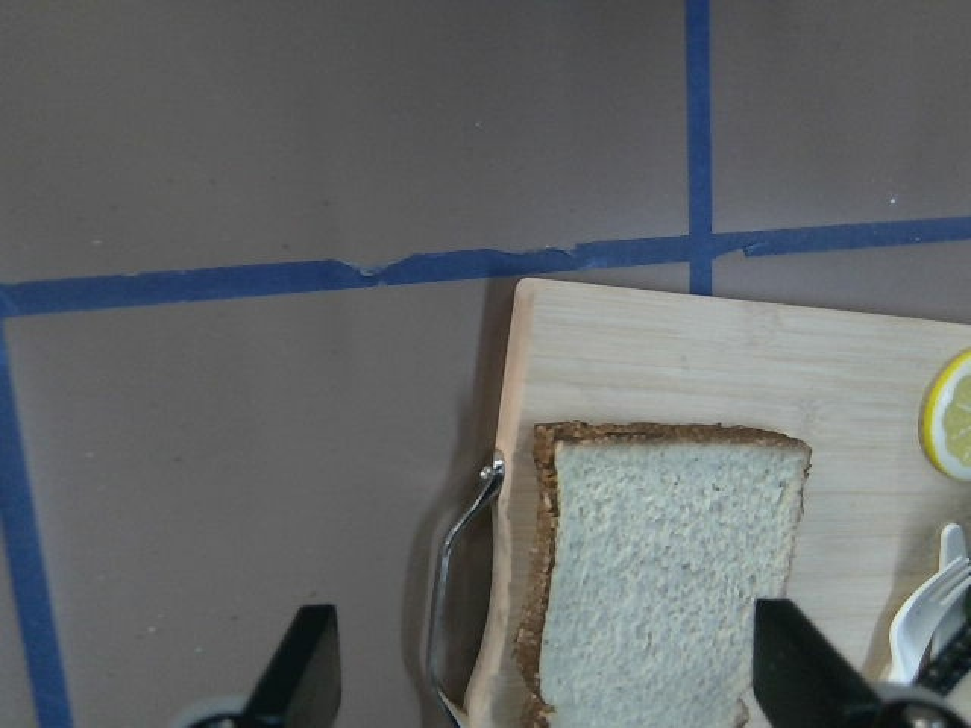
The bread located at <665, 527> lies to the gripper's right.
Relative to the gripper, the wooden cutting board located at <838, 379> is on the right.
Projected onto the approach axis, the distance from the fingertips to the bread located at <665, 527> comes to 9cm.
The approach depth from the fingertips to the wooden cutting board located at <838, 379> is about 12cm.
